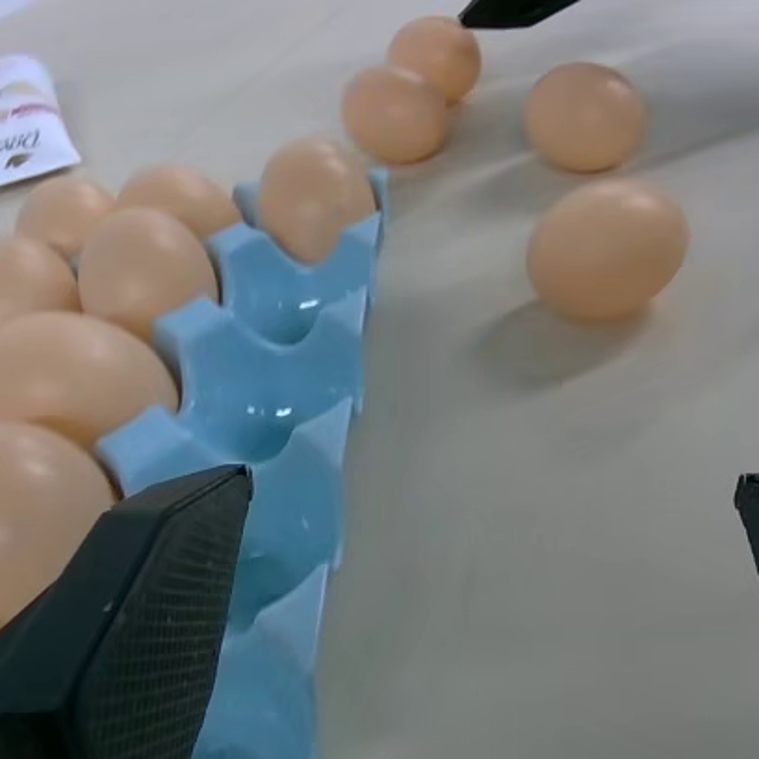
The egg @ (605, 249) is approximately 0.045m in width.
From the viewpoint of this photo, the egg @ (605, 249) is 0.208m away.
